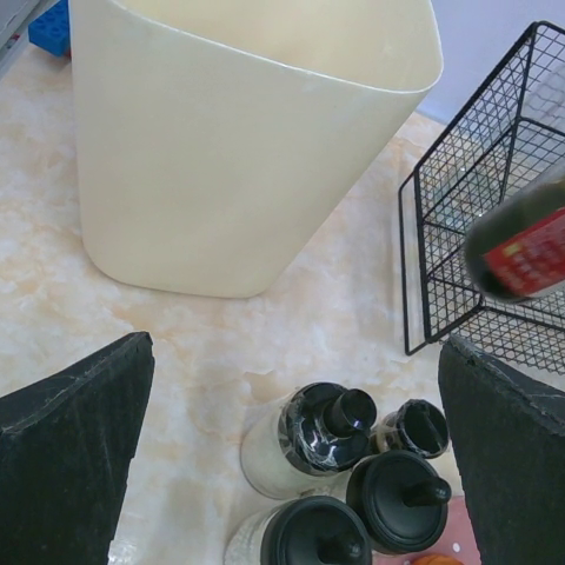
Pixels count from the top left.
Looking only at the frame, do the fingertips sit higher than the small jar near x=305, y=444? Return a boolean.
True
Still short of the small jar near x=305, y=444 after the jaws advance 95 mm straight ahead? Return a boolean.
False
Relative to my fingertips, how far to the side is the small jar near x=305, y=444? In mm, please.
Right 9 mm
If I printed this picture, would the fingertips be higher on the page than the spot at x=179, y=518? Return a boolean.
True
